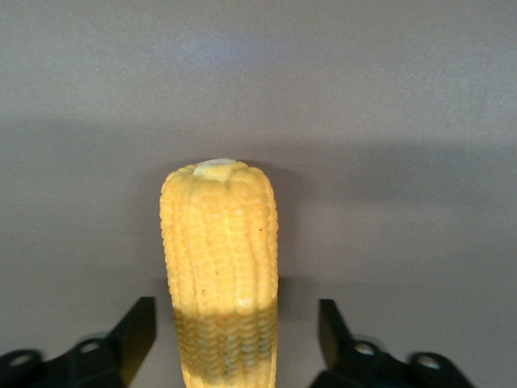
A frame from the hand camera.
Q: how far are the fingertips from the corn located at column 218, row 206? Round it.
7 centimetres

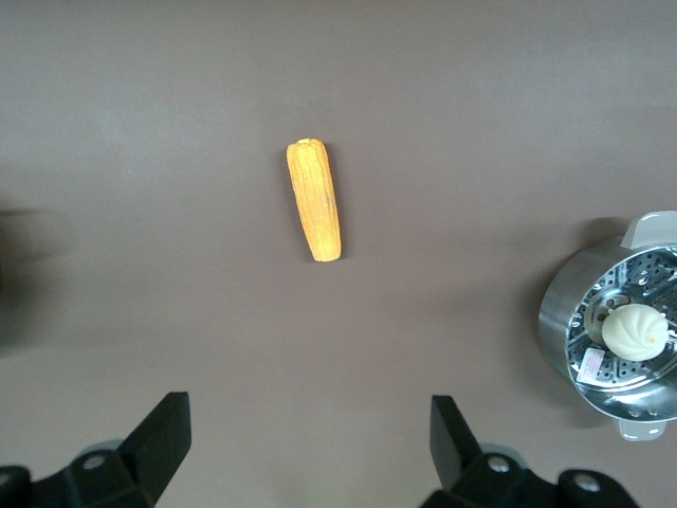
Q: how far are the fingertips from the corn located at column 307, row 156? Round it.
38 centimetres

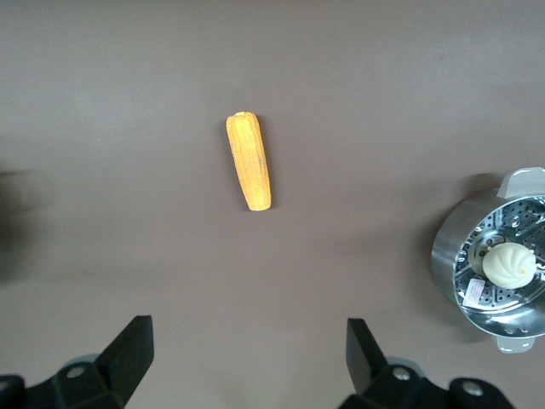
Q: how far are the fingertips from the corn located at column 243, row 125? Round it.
37 centimetres

